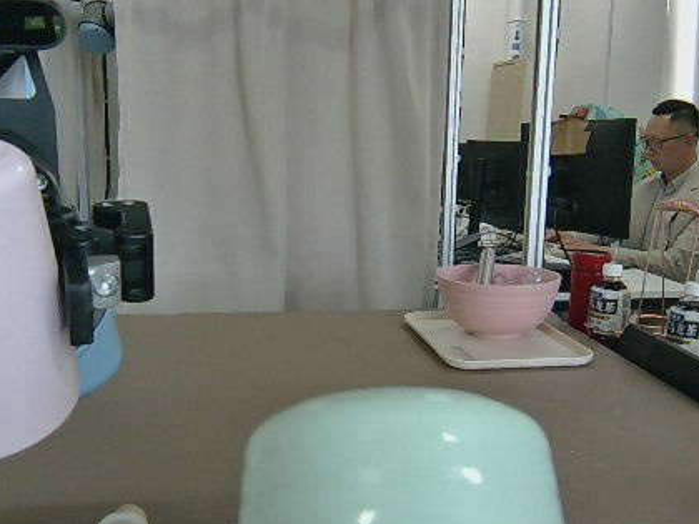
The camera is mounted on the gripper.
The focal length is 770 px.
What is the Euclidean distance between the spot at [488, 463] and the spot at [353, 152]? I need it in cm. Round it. 186 centimetres.
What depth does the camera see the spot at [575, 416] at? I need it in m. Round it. 0.89 metres.
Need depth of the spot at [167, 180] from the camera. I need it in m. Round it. 1.90 metres.
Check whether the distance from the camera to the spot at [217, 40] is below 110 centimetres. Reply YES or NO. NO.
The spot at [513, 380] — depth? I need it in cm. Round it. 102 centimetres.
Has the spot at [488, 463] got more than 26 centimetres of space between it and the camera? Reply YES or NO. NO.
